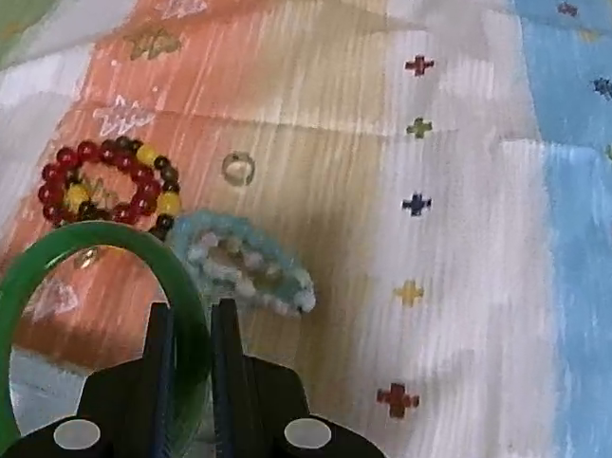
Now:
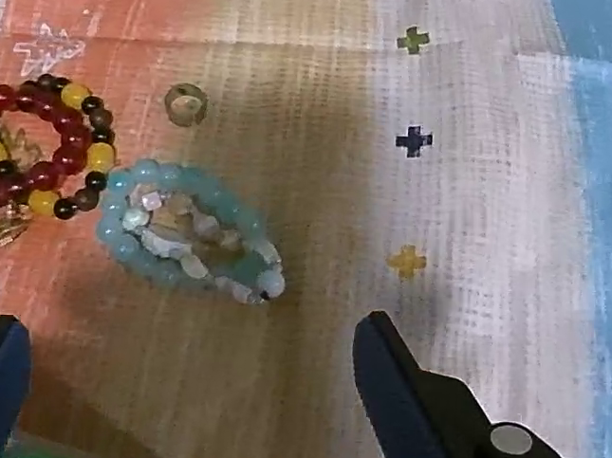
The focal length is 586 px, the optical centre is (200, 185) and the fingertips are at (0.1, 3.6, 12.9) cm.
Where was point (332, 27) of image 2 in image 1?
[356, 115]
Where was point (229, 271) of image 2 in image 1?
[272, 292]
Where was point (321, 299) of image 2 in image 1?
[342, 317]
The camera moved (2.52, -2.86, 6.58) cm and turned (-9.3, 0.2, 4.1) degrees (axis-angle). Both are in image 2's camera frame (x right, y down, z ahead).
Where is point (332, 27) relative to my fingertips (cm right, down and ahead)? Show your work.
Same point in image 1: (356, 115)
Lens distortion: too large to triangulate
Depth by eye ≈ 28.1 cm
Right of the camera ≈ 6.6 cm
Down from the camera ≈ -8.0 cm
From the fingertips = (right, down, depth) - fingertips = (6.6, -8.0, 28.1) - (0.1, 3.6, 12.9) = (6.5, -11.6, 15.2) cm
Is that point where the fingertips would close? no
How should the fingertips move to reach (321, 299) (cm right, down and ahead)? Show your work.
Same point in image 1: (342, 317)
Lens distortion: small
Without the rotation = (342, 317) rotated by (9.3, -0.2, -4.1) degrees = (342, 210)
Shift in y = 210 - 299 = -89 px
Pixels from centre = 210 - 185 = 25 px
Depth = (focal length · move down - pixels from centre · move ahead) / shift = (586 · (-2.86) - 25 · 6.58) / (-89) = (-1675.96 - 164.5) / (-89) = -1840.46 / (-89) = 20.7 cm
Right of the camera = (x - centre x) · depth / focal length = (321 - 200) · 20.7 / 586 = 4.3 cm
Down from the camera = (y - centre y) · depth / focal length = (299 - 185) · 20.7 / 586 = 4.0 cm
From the fingertips = (right, down, depth) - fingertips = (4.3, 4.0, 20.7) - (0.1, 3.6, 12.9) = (4.2, 0.4, 7.8) cm
Is that point where the fingertips would close? no
